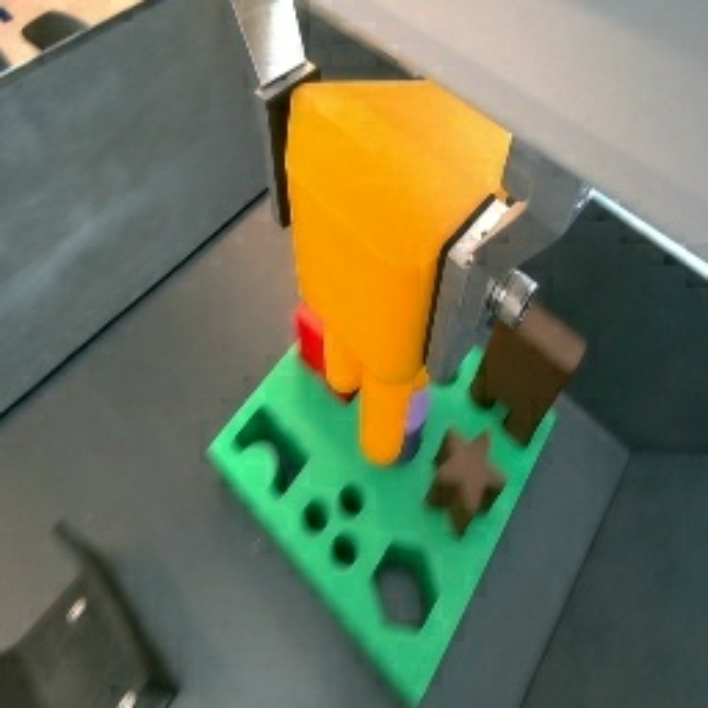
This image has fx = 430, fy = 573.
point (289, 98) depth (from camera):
135mm
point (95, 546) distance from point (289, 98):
388mm
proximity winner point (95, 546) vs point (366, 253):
point (366, 253)
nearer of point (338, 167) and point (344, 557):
point (338, 167)
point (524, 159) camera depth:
90mm
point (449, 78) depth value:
78mm
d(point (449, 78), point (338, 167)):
45mm
